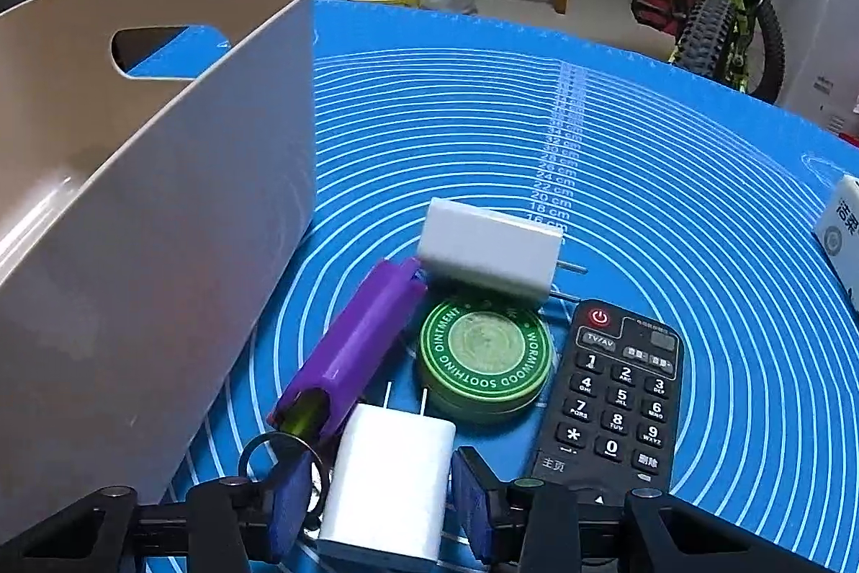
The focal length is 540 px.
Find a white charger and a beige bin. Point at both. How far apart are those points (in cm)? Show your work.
White charger: at (383, 514), depth ≈ 13.2 cm
Beige bin: at (55, 244), depth ≈ 8.5 cm
Offset in the image plane ≈ 8.7 cm
Depth offset = 13.2 − 8.5 = 4.7 cm
Total distance = √(offset in the image plane² + depth offset²) = √(8.7² + 4.7²) = 9.9 cm
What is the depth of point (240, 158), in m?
0.148
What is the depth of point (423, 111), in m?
0.315
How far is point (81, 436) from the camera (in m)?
0.111
